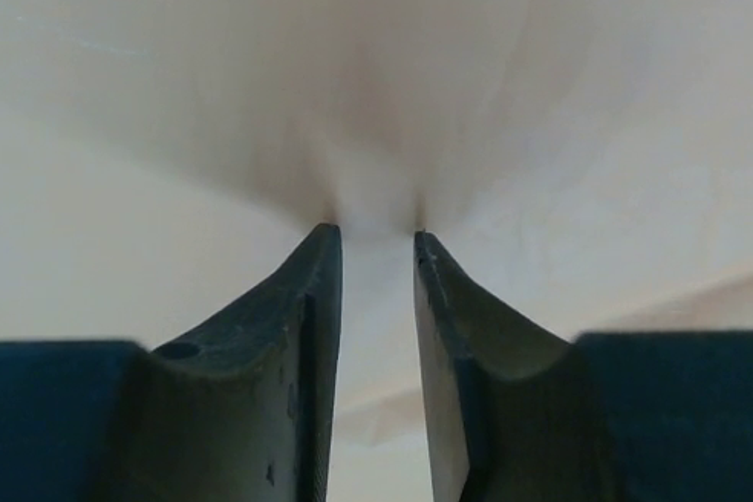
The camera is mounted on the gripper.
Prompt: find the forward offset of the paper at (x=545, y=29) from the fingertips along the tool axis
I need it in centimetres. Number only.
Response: 2.4

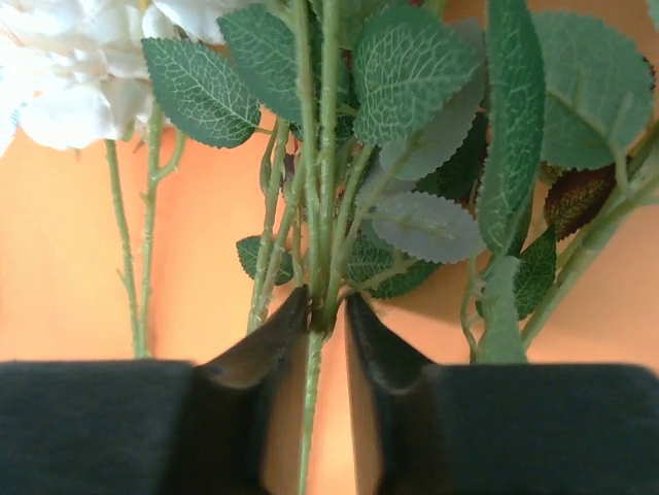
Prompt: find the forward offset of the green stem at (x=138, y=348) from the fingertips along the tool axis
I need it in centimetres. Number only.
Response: 1.3

